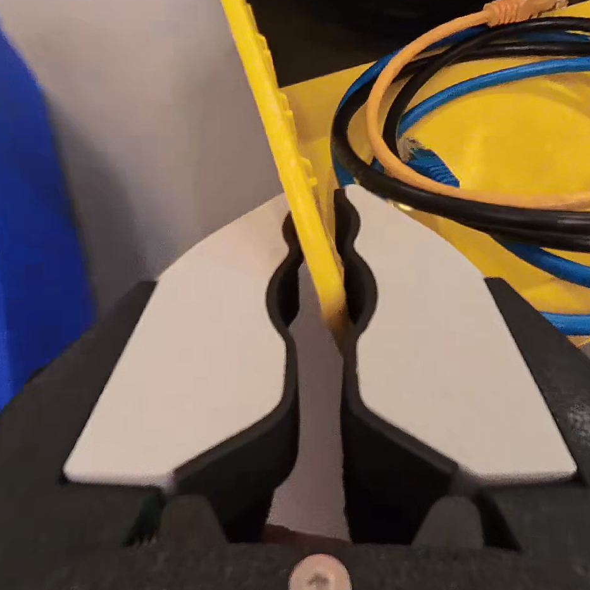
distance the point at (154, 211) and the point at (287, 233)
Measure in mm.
about 196 millimeters
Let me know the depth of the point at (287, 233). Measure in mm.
about 109 millimeters
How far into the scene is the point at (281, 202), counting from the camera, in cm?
about 11.7 centimeters
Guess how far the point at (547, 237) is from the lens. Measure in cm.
about 12.3 centimeters
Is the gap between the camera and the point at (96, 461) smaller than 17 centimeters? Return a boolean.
true
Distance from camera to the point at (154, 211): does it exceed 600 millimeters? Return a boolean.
false
